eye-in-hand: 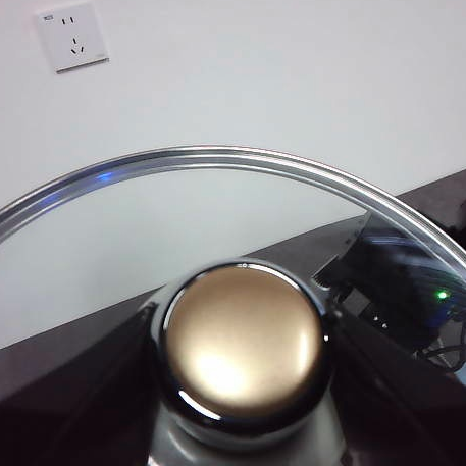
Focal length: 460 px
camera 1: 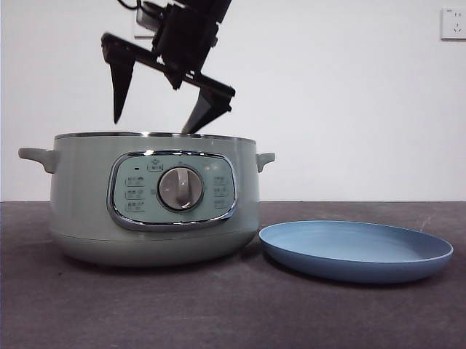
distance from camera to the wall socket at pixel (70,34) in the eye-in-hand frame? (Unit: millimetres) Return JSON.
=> {"value_mm": 714}
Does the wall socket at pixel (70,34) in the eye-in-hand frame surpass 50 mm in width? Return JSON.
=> {"value": true}
